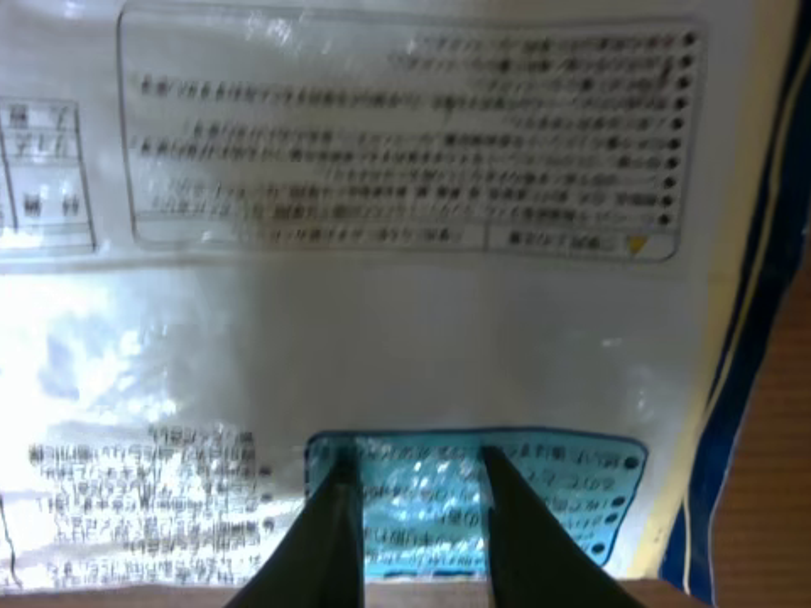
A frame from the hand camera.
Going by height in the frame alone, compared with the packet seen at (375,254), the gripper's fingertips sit lower.
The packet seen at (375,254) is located 0.046 m from the end effector's fingertips.
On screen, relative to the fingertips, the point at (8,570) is lower.
